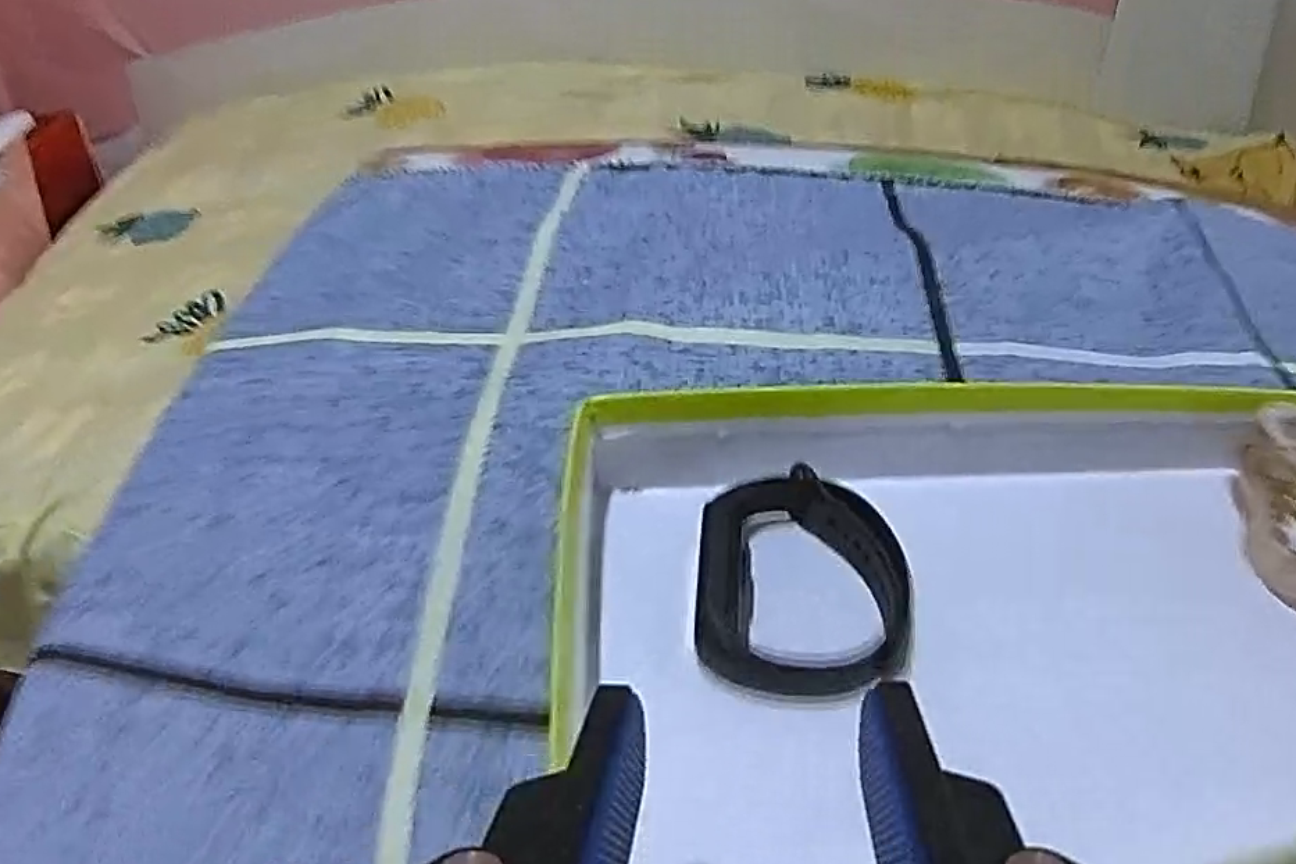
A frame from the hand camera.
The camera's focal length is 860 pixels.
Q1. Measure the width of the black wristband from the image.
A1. For the black wristband, the width is 2.1in.

